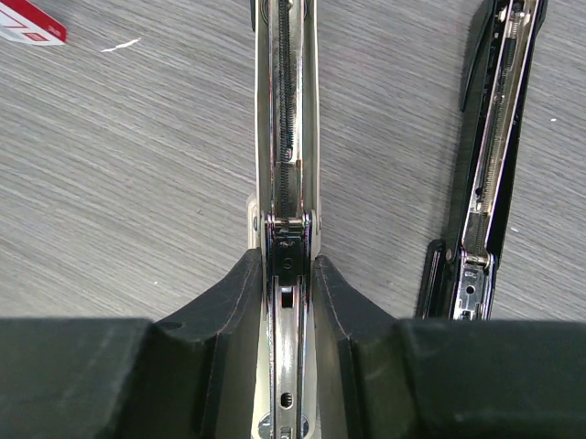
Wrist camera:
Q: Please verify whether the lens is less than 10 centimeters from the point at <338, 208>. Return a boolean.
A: False
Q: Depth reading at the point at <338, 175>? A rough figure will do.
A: 21 centimeters.
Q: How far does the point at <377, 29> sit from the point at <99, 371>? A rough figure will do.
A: 22 centimeters.
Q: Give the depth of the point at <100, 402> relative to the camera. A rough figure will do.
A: 3 centimeters.
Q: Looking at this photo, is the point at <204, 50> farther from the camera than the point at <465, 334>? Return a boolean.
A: True
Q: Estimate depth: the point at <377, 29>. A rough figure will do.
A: 20 centimeters.
